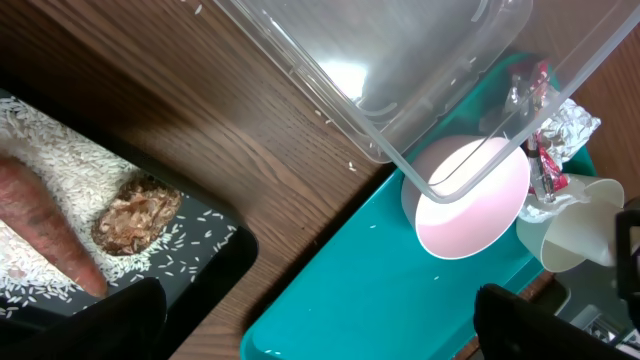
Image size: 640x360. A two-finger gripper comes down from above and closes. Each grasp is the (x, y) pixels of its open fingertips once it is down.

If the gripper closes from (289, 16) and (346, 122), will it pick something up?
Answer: Yes

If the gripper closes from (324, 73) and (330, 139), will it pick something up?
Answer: Yes

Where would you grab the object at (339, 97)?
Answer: [[313, 114], [356, 75]]

